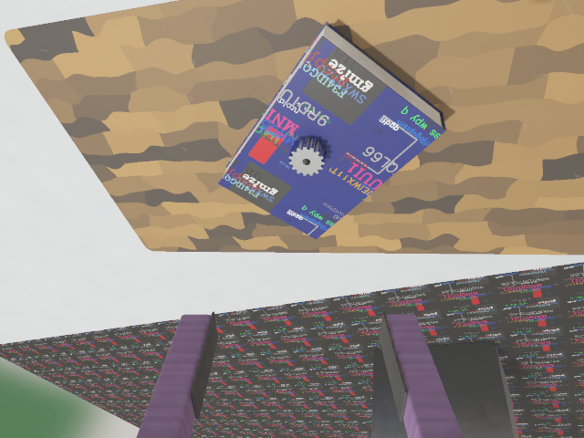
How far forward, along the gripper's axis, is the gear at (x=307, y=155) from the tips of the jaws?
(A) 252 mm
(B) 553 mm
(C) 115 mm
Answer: A
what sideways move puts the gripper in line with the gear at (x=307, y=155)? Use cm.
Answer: right: 1.0 cm
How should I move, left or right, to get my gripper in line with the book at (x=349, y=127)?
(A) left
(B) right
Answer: B
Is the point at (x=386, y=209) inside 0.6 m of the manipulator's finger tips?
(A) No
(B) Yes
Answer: B
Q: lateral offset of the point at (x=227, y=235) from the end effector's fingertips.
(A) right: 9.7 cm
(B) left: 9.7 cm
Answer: B
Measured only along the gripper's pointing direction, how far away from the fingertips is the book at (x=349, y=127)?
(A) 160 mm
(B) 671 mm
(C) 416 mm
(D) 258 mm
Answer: D
